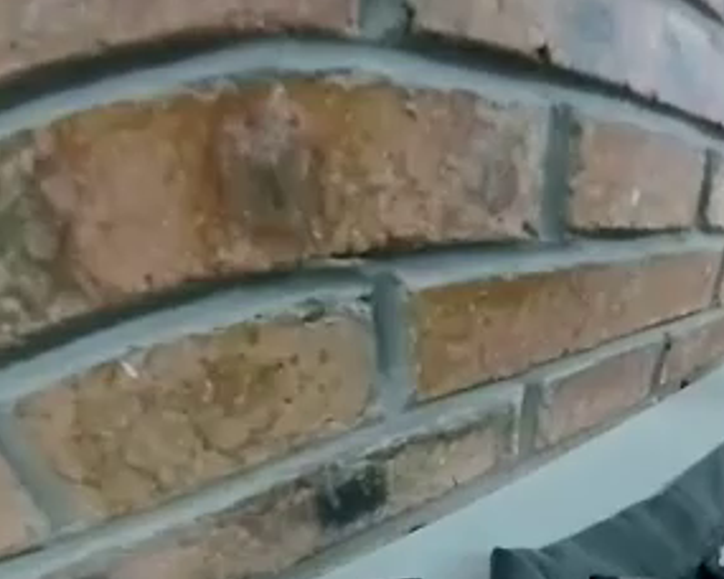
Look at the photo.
* **farther one between the spot at column 552, row 430 and the spot at column 298, row 316:** The spot at column 552, row 430.
* **Distance (the spot at column 621, row 184, the spot at column 316, row 486):** 18 centimetres.
* **the spot at column 621, row 184 distance from viewpoint:** 14 centimetres.
